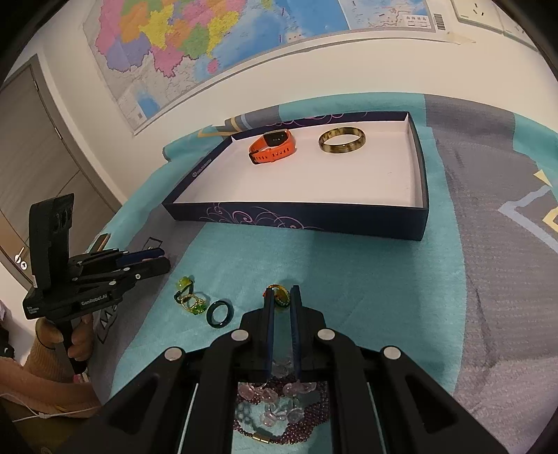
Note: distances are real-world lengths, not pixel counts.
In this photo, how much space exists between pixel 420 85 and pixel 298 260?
324mm

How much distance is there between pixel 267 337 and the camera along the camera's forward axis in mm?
78

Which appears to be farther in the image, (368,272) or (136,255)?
(136,255)

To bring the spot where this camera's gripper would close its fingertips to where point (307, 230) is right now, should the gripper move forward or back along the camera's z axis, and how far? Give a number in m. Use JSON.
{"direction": "forward", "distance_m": 0.047}

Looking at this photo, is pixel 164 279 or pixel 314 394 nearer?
pixel 314 394

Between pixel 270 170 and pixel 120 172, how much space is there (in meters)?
1.149

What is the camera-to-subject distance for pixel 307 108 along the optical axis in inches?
12.41

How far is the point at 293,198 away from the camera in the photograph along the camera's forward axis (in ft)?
0.685

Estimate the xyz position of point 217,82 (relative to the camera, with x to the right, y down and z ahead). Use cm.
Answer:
(-13.5, -33.8, 34.9)

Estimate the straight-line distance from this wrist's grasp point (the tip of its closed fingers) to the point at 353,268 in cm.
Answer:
5.3

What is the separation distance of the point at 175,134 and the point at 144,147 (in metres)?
0.239

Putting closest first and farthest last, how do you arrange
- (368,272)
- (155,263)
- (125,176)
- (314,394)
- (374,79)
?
(314,394) → (368,272) → (155,263) → (374,79) → (125,176)

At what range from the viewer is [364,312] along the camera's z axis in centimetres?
11.6

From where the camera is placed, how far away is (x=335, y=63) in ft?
0.801

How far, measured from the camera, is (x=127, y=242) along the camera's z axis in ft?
0.984

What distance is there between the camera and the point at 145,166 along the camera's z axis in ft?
2.428

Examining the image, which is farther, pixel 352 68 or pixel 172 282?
pixel 352 68

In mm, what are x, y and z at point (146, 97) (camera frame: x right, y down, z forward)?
(-399, -428, 433)

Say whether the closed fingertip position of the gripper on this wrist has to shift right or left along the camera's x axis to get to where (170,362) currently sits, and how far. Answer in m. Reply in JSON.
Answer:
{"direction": "left", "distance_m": 0.039}

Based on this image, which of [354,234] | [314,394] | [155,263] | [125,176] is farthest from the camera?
[125,176]

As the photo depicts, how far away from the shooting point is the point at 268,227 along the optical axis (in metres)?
0.197

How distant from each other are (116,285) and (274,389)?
0.500 ft

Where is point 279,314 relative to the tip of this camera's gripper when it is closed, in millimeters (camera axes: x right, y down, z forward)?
(-2, 12, 7)

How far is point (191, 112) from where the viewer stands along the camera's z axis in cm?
43.8

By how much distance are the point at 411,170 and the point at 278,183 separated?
0.479 ft

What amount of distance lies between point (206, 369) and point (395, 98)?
14.60 inches

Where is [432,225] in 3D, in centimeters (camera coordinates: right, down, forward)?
(11.6, -1.2, 13.4)
